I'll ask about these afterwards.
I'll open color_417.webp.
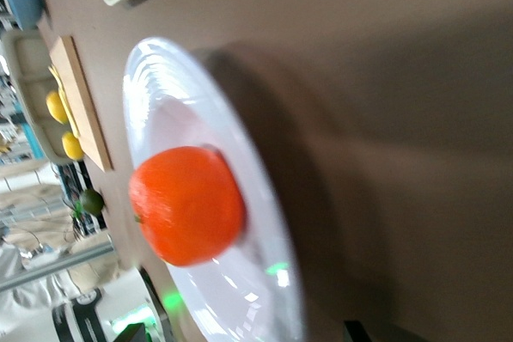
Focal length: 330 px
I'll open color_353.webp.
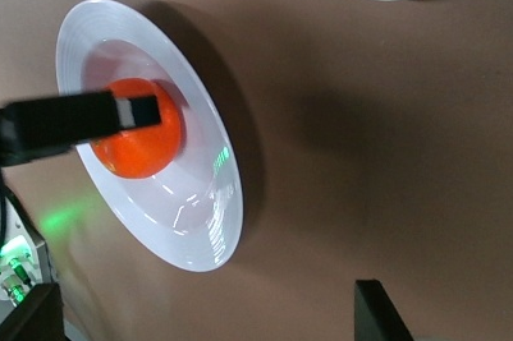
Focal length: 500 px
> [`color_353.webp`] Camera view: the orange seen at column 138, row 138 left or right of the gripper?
left
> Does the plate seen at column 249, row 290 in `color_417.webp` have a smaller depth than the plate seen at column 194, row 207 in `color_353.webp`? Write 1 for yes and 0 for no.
1
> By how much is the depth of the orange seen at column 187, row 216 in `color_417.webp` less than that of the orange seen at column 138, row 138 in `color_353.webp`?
16.6 cm
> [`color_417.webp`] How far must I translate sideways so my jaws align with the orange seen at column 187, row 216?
left by 3.1 cm
